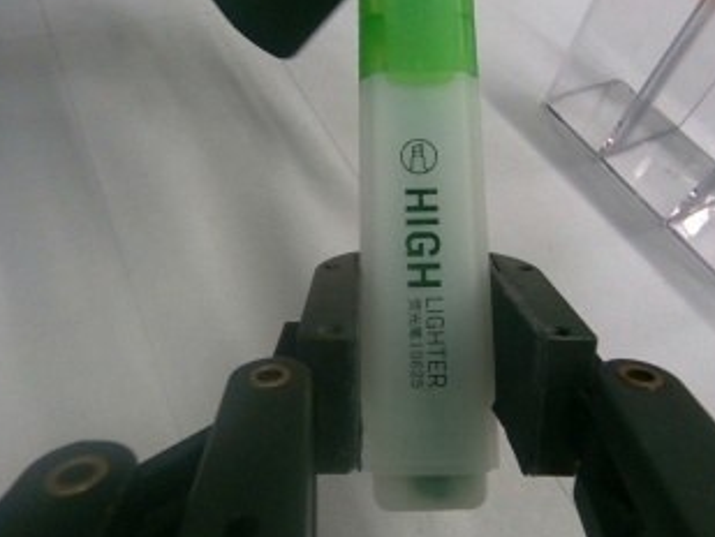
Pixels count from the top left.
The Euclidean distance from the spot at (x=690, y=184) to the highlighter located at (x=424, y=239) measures 6.5 inches.
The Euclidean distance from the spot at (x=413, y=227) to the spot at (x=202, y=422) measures 3.9 inches.
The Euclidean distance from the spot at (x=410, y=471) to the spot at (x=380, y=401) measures 0.5 inches.
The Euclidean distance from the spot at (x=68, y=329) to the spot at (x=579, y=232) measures 7.4 inches.
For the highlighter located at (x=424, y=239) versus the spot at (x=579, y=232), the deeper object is the spot at (x=579, y=232).
